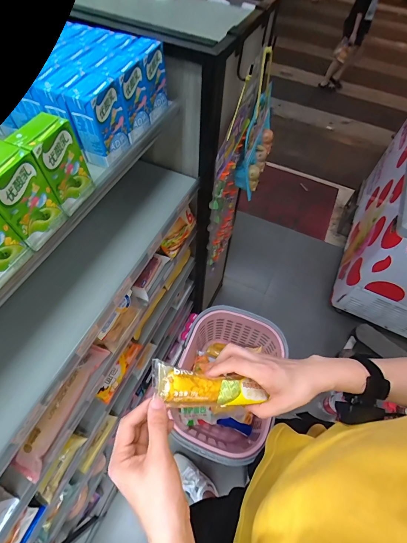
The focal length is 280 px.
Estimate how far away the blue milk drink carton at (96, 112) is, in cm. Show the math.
Endpoints: (85, 77), (117, 158)
True size ≈ 12.9 cm
Size in pixels = √((117 − 85)² + (158 − 77)²) = 87 px
Depth = focal length × true size / size in pixels = 280 × 12.9 / 87 = 41.5 cm
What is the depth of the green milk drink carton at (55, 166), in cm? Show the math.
Endpoints: (28, 120), (90, 193)
True size ≈ 12.4 cm
Size in pixels = √((90 − 28)² + (193 − 120)²) = 96 px
Depth = focal length × true size / size in pixels = 280 × 12.4 / 96 = 36.2 cm
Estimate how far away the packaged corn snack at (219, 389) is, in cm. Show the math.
Endpoints: (152, 375), (267, 400)
True size ≈ 16.6 cm
Size in pixels = √((267 − 152)² + (400 − 375)²) = 118 px
Depth = focal length × true size / size in pixels = 280 × 16.6 / 118 = 39.4 cm
